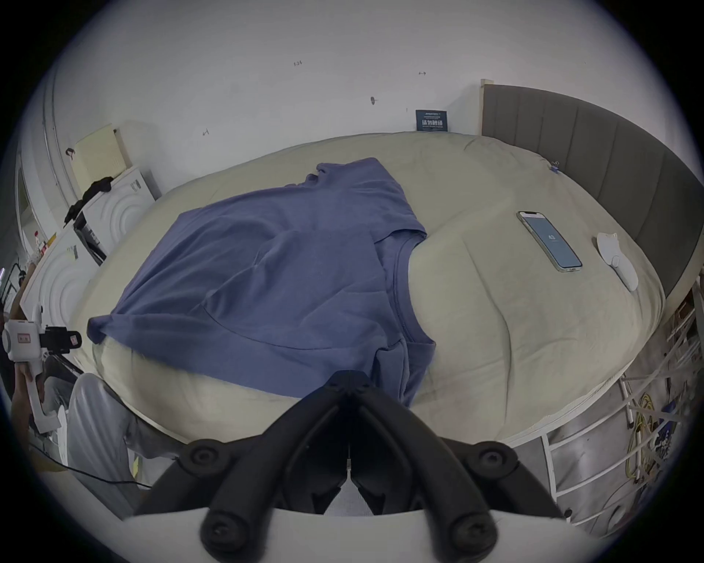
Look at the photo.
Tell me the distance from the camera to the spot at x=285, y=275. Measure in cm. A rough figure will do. The depth of the spot at x=285, y=275 is 24 cm.
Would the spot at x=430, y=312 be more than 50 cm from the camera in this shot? no
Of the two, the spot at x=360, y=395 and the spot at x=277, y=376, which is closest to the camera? Comparing the spot at x=360, y=395 and the spot at x=277, y=376, the smaller distance from the camera belongs to the spot at x=360, y=395.
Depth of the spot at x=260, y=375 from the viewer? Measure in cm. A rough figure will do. Seen from the camera, the spot at x=260, y=375 lies at a depth of 17 cm.
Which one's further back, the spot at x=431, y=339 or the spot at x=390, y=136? When the spot at x=431, y=339 and the spot at x=390, y=136 are compared by camera distance, the farther is the spot at x=390, y=136.
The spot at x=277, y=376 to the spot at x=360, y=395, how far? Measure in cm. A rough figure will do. Measured in 3D, the distance from the spot at x=277, y=376 to the spot at x=360, y=395 is 12 cm.
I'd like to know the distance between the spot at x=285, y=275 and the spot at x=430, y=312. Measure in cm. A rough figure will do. The distance of the spot at x=285, y=275 from the spot at x=430, y=312 is about 17 cm.
